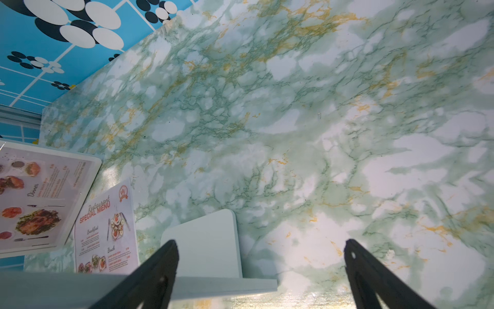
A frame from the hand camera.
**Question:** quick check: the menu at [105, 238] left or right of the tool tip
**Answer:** I'd say left.

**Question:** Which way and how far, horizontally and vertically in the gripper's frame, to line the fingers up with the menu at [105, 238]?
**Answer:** Go 30.8 centimetres left and 21.5 centimetres down.

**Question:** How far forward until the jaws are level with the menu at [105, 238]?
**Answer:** About 17.3 centimetres along the axis.

